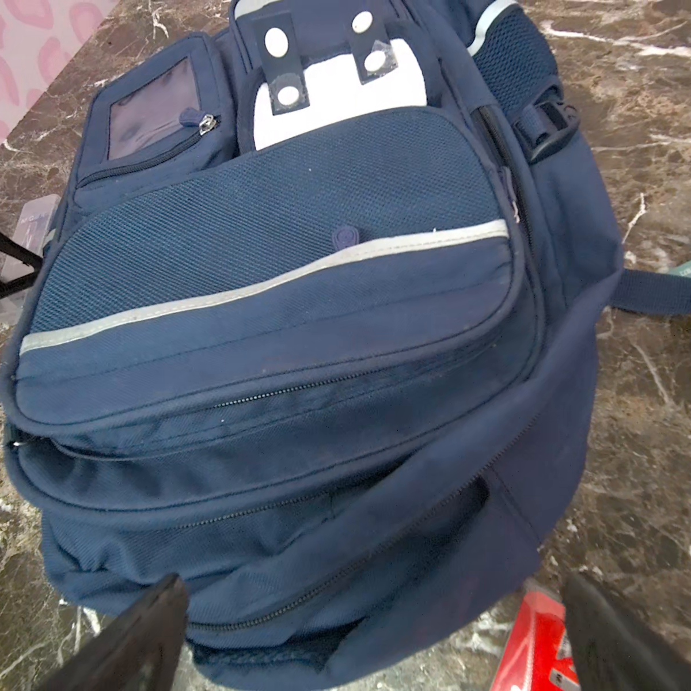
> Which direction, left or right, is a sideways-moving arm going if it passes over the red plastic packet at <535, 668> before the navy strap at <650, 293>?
right
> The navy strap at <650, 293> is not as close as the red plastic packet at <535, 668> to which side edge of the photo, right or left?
left
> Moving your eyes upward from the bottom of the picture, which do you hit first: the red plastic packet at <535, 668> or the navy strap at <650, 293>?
the red plastic packet
